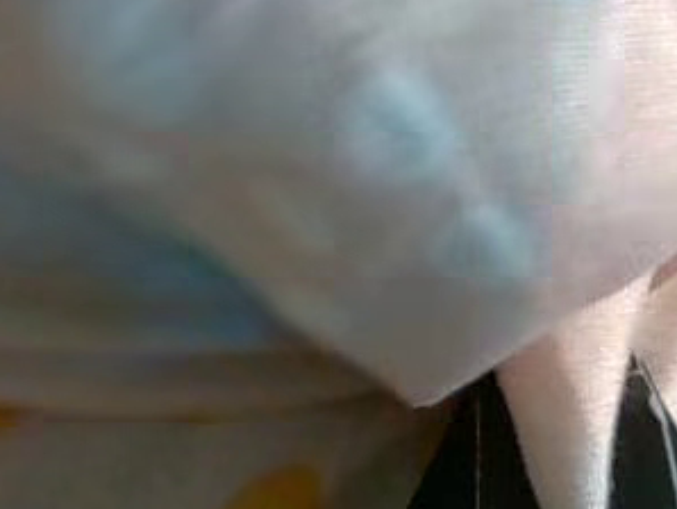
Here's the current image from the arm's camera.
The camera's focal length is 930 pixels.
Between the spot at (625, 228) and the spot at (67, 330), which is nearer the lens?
the spot at (625, 228)

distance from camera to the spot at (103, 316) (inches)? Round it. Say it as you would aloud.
four inches

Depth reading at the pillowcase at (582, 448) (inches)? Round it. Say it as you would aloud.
three inches

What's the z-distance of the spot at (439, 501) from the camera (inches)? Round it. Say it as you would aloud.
three inches

